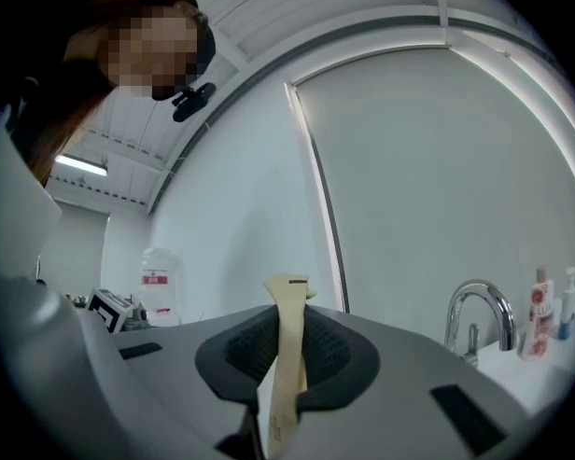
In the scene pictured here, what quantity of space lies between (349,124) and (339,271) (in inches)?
29.64

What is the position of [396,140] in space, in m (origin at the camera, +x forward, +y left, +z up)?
(0.476, -0.481, 0.405)

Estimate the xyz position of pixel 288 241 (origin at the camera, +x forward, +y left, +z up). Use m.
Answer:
(0.443, -0.004, -0.035)

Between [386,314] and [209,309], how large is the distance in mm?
810

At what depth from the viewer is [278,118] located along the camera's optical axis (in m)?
0.65

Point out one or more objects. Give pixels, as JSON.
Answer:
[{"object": "toothbrush", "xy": [289, 368]}]

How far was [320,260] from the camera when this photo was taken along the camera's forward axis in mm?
391

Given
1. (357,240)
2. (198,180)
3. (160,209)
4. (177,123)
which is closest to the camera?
(357,240)

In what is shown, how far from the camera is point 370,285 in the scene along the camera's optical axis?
0.42m

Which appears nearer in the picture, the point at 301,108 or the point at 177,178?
the point at 301,108

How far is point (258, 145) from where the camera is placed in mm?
684

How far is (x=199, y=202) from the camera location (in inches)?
38.39

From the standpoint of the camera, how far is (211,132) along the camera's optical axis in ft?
4.38

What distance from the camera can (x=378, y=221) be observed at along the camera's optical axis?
46.4 centimetres

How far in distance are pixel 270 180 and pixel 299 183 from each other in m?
0.15

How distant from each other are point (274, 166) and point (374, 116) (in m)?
0.60

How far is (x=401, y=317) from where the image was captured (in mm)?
333

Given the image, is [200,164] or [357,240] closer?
[357,240]
